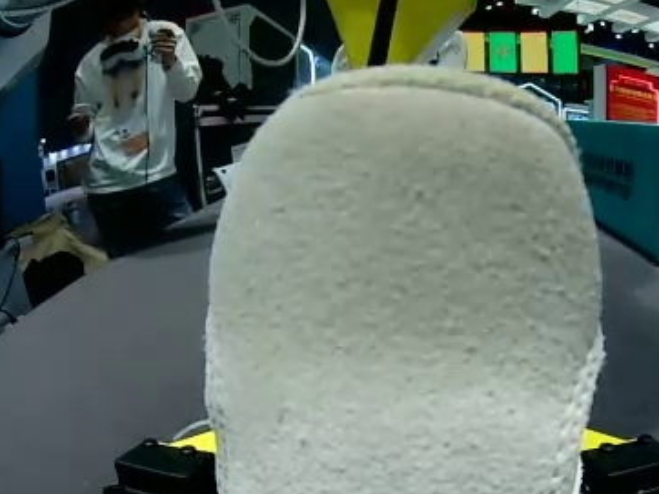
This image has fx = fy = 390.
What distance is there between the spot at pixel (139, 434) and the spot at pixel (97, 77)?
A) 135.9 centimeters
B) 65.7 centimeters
A
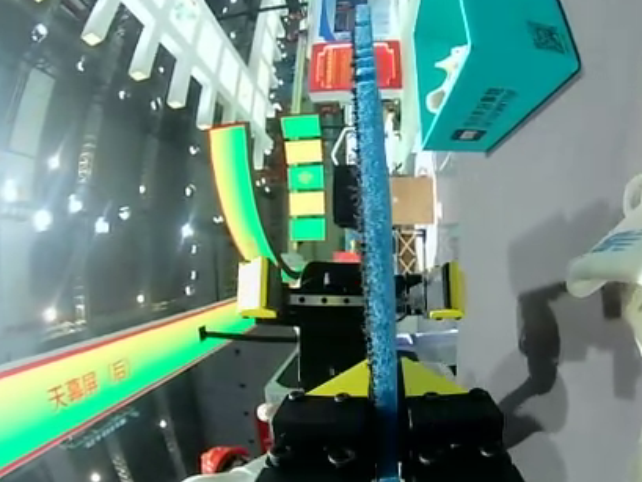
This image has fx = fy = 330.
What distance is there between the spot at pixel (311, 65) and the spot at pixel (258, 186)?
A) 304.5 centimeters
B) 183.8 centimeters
A
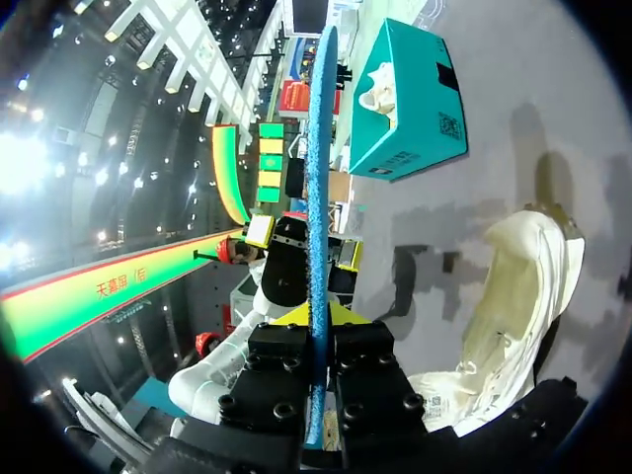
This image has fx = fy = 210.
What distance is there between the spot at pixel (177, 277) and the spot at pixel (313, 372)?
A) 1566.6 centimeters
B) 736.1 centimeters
B
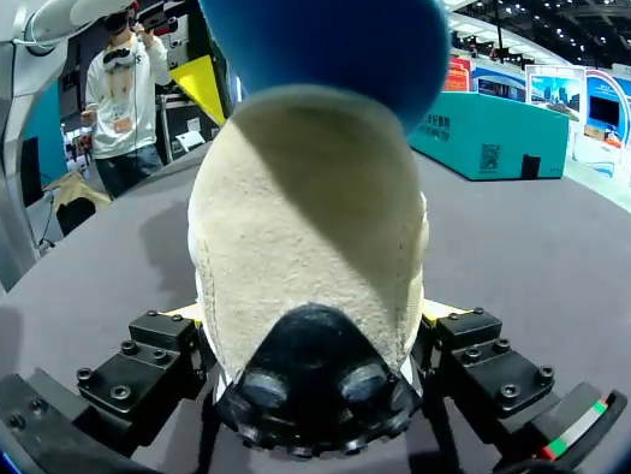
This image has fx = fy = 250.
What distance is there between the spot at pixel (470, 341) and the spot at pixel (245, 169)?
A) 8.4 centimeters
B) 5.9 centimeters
A
